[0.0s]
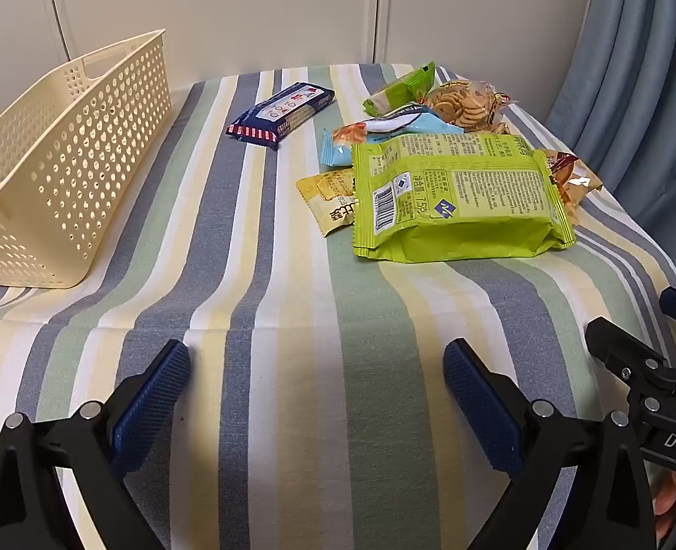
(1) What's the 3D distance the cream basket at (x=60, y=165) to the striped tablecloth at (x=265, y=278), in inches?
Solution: 6.0
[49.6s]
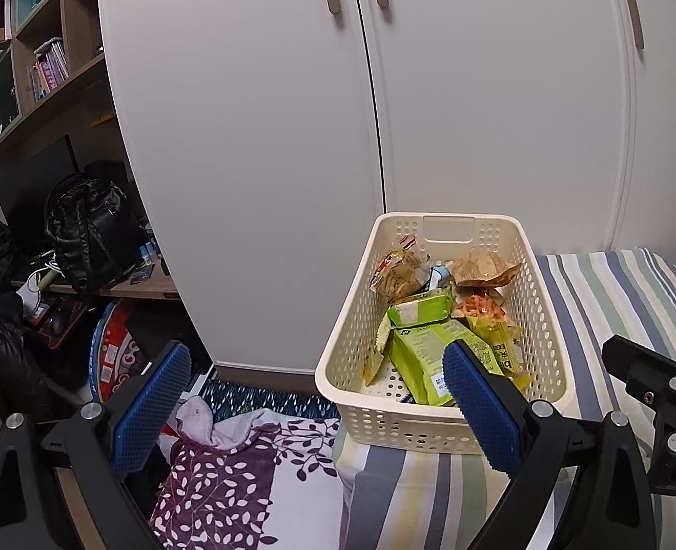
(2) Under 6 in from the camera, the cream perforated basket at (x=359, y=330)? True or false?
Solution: False.
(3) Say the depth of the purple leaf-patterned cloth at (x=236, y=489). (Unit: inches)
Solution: 22.3
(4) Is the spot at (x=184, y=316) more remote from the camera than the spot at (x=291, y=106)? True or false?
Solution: True.
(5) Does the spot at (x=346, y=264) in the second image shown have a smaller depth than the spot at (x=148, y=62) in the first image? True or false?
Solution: False.
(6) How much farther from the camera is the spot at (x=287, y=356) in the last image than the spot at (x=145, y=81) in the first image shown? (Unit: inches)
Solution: 19.5
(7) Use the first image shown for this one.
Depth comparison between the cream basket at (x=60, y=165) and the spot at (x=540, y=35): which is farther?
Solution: spot at (x=540, y=35)
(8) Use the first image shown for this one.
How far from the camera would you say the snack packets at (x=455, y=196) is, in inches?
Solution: 6.3
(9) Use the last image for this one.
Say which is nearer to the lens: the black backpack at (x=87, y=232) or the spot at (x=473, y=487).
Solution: spot at (x=473, y=487)
